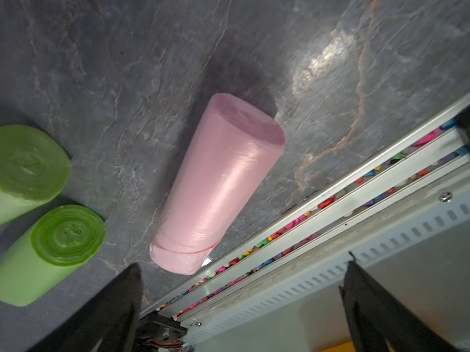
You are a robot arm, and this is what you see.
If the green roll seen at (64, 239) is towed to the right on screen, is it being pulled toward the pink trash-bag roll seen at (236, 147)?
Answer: Yes
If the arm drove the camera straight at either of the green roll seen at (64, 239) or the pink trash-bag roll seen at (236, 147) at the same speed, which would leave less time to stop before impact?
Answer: The pink trash-bag roll
